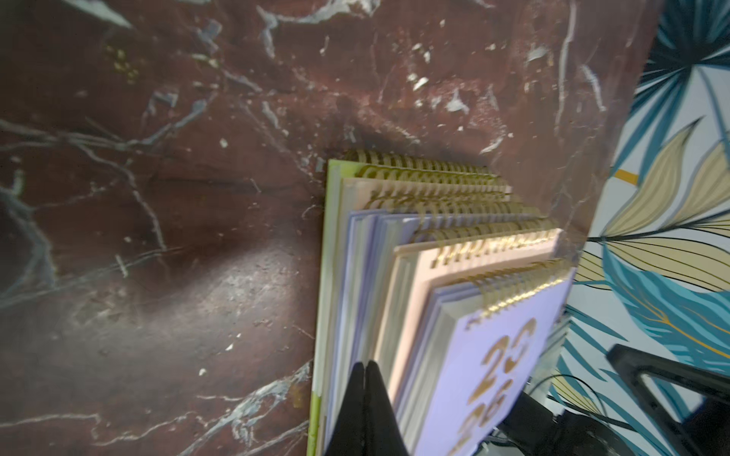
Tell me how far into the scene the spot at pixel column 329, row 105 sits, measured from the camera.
12.9 centimetres
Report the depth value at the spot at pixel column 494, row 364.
14.0 centimetres
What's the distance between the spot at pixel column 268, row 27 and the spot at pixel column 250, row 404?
18.0 centimetres
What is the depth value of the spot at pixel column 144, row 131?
9.2 centimetres
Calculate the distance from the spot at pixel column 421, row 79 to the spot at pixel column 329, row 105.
6.6 centimetres
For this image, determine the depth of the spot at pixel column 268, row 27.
10.5 centimetres
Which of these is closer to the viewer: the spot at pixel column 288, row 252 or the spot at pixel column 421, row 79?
The spot at pixel column 288, row 252
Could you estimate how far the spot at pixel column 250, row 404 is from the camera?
14.7 centimetres
